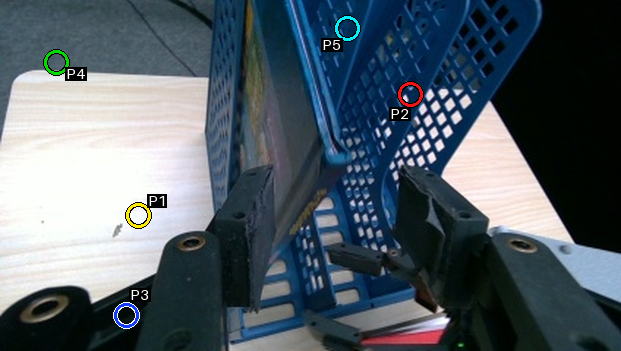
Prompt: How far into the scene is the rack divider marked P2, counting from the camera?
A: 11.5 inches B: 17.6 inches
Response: A

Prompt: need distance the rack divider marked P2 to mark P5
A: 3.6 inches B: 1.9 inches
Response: A

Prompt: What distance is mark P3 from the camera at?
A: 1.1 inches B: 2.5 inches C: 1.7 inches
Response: B

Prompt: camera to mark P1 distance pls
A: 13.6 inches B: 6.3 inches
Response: A

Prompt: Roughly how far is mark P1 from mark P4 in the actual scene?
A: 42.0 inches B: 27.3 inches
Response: A

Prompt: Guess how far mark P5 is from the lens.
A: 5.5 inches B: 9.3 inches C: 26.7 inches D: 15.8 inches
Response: B

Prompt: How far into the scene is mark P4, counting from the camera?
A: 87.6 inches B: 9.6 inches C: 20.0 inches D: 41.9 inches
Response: D

